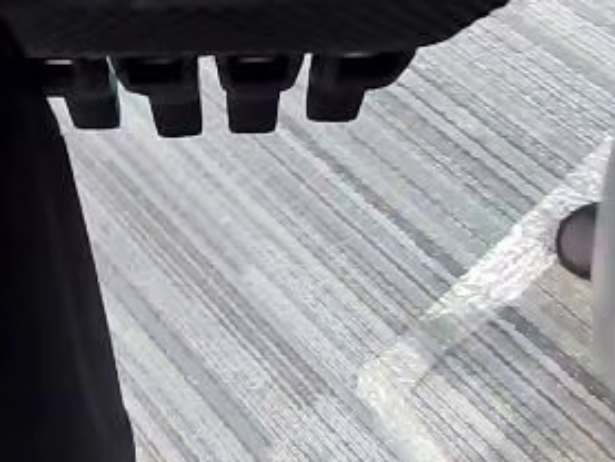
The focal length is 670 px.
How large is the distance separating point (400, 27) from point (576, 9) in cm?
59.6

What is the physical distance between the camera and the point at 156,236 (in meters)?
0.672

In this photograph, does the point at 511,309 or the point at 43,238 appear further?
the point at 511,309

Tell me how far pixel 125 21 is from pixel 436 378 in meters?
0.563

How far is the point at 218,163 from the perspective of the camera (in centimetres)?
66.7

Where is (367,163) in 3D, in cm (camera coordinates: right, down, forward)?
(5.2, -6.1, 62.8)

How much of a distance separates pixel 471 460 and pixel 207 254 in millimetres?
289

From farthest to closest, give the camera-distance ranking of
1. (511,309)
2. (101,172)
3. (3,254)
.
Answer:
(101,172) > (511,309) > (3,254)

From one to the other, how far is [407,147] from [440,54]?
88 millimetres

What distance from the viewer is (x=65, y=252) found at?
5.8 cm

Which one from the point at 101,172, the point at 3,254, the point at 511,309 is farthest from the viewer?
the point at 101,172

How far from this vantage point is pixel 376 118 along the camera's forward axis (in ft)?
2.075

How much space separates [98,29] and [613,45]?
605mm

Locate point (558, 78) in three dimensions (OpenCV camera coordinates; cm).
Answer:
(20.1, -12.5, 59.6)

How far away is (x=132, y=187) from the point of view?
688 millimetres

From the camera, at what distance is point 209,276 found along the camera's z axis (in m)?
0.652

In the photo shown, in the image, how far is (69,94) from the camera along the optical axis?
3.61 inches

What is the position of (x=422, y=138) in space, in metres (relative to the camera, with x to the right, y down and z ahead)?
(0.098, -0.081, 0.618)

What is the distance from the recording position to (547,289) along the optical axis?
0.576 m

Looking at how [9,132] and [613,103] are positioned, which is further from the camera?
[613,103]

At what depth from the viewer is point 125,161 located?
0.694 metres

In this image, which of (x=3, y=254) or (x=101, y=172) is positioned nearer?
(x=3, y=254)

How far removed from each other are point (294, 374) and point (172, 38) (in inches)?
22.62
